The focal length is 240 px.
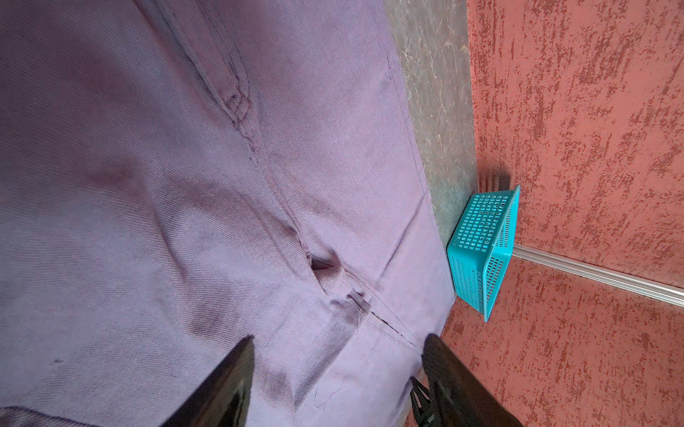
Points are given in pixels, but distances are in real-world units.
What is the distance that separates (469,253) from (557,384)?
1.583 ft

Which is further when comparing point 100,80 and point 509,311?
point 509,311

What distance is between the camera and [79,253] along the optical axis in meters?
0.132

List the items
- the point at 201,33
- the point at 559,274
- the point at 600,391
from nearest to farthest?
the point at 201,33, the point at 600,391, the point at 559,274

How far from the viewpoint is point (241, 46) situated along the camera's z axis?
0.165m

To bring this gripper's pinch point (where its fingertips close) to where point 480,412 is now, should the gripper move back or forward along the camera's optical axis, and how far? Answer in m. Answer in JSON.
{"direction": "back", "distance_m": 0.034}

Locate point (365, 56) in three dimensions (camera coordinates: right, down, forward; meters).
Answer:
(0.028, -0.156, 0.257)

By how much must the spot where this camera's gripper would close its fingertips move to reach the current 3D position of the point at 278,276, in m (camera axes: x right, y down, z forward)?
(-0.050, 0.000, 0.107)

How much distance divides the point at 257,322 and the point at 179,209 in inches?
4.87

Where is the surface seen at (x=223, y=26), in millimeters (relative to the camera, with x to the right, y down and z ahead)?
(-75, -112, 155)

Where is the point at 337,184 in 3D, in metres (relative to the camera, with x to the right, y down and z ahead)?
(-0.002, -0.028, 0.262)

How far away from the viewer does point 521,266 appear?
88.7cm

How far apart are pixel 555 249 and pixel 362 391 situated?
0.795 meters

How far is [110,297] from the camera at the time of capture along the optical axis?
0.146 meters

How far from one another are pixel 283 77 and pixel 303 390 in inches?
12.36

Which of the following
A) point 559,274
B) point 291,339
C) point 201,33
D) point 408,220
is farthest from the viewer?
point 559,274

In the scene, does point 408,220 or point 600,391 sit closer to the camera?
point 408,220

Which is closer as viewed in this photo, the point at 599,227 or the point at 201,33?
the point at 201,33

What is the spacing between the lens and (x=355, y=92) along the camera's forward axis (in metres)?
0.257

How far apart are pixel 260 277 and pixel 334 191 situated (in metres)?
0.109

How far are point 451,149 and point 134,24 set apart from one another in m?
0.521

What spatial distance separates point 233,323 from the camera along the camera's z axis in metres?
0.209

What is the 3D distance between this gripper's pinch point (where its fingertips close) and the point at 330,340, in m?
0.230

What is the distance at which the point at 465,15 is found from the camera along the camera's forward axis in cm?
42.3

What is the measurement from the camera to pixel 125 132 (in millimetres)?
131

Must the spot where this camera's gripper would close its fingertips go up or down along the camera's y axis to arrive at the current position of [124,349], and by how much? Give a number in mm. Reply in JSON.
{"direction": "down", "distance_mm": 33}

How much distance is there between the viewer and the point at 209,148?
16.6cm
